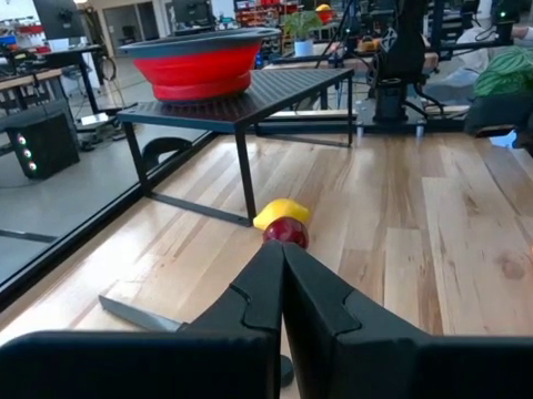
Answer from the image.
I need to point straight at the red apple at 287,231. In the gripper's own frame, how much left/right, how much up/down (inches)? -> Right: 1.1 in, down: 3.9 in.
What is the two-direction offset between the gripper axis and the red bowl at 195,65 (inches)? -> Left: 3.0 in, up: 2.5 in.
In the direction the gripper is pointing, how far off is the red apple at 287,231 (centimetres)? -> 24.1 cm.
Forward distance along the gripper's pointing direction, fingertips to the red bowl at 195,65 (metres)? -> 0.369 m.
